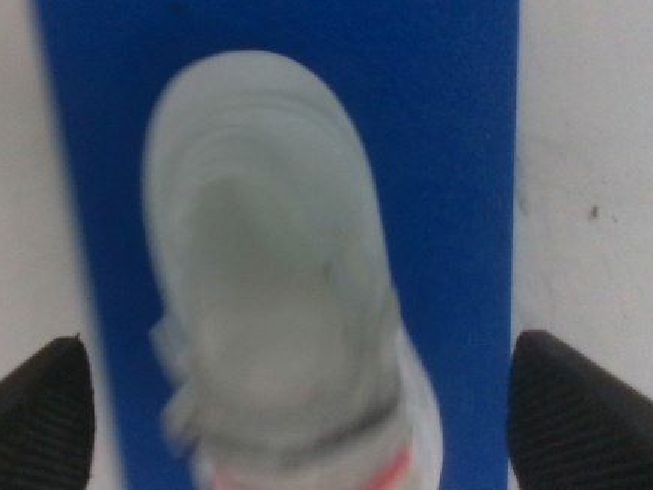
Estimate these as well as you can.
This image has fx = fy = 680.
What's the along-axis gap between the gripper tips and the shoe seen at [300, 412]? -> 2.9 centimetres
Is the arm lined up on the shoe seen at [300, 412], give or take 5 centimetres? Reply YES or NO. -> YES
